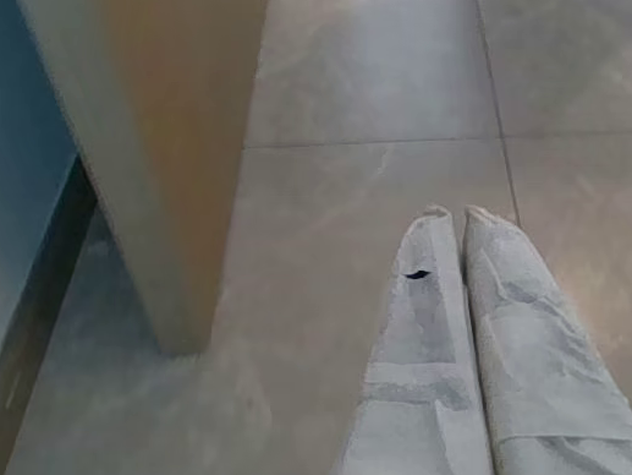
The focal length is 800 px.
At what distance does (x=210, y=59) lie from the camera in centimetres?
104.5

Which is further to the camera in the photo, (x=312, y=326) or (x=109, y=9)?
(x=312, y=326)

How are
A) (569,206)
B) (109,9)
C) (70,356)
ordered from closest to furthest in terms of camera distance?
(109,9), (70,356), (569,206)

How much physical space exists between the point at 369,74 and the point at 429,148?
0.23m

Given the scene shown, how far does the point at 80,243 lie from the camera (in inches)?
43.49

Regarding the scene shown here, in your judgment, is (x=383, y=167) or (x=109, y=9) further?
(x=383, y=167)

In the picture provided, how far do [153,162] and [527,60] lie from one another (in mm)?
812

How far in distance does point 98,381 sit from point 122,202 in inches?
10.30

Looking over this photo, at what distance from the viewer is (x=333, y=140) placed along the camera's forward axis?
1236 mm

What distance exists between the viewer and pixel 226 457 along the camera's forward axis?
0.85m

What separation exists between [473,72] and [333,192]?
375mm

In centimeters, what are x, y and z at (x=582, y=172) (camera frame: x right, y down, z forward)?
(38.8, -9.4, 112.8)

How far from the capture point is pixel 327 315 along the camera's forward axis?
3.209 feet

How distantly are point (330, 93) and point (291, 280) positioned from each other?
0.42 metres

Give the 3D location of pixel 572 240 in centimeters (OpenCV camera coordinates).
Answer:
(34.3, 0.4, 103.1)

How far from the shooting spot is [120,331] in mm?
989

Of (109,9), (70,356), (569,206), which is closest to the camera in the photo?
(109,9)

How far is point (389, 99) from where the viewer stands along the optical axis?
1.30 meters

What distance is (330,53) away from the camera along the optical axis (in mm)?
1416

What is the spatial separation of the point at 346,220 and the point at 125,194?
393 mm

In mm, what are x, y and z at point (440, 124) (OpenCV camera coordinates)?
(198, -175, 1240)

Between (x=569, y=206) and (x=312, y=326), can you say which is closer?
(x=312, y=326)

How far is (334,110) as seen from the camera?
1291 mm
